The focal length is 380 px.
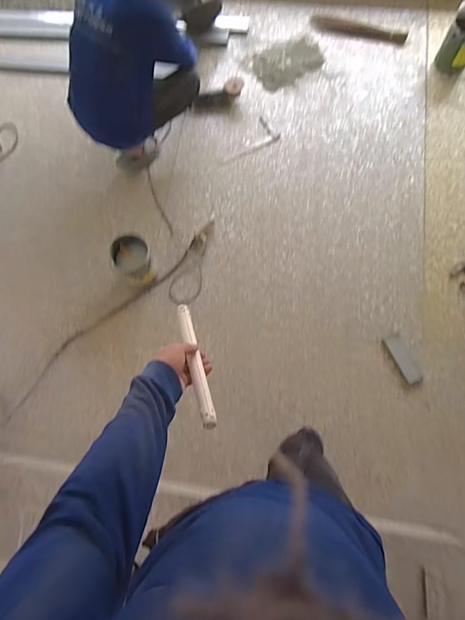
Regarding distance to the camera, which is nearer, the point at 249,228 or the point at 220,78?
the point at 249,228

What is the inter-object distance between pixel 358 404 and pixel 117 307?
111.4 cm

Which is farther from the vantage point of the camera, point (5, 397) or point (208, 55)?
point (208, 55)

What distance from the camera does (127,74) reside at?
155.5 centimetres

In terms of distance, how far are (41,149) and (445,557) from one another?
8.068ft

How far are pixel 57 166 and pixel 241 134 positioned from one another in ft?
3.121

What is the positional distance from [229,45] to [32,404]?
2129 millimetres

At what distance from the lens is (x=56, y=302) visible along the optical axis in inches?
68.27

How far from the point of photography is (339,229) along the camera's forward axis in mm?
1789

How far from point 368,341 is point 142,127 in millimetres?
1390

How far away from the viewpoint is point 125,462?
0.423 m

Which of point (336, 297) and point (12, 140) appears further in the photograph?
point (12, 140)

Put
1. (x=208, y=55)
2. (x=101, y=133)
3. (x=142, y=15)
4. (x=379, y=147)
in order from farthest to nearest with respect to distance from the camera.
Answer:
1. (x=208, y=55)
2. (x=379, y=147)
3. (x=101, y=133)
4. (x=142, y=15)

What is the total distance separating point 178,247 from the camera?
179.6cm

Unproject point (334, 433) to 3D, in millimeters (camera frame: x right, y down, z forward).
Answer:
(407, 496, 1524)

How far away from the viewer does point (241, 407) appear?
1.582 m

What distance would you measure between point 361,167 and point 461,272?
0.682 meters

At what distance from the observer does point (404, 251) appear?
173.6 cm

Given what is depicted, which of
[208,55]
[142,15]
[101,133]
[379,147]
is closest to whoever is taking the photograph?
[142,15]

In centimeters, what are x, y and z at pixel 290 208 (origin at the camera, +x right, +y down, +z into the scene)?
(27.8, -48.7, 182.2)

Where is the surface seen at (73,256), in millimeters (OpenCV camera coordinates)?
(-760, -255, 1814)

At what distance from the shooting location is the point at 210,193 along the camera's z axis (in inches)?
73.43

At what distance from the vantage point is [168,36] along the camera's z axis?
1.542 meters
